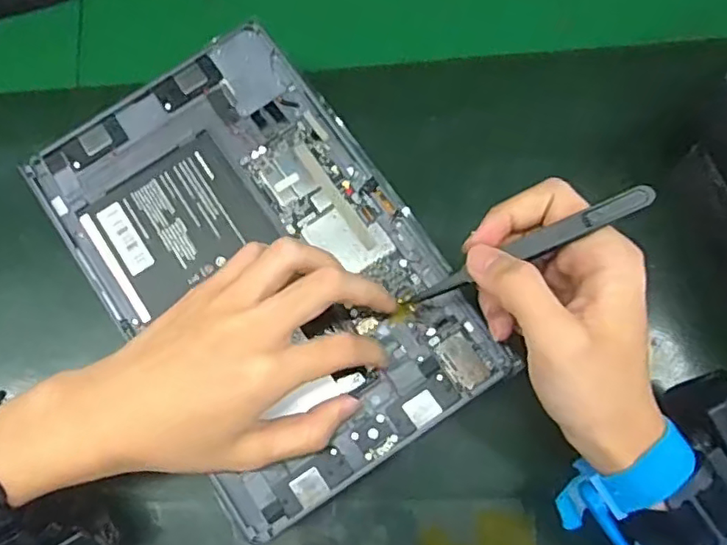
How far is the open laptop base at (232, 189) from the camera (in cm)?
32.8
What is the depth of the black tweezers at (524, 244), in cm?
26.2
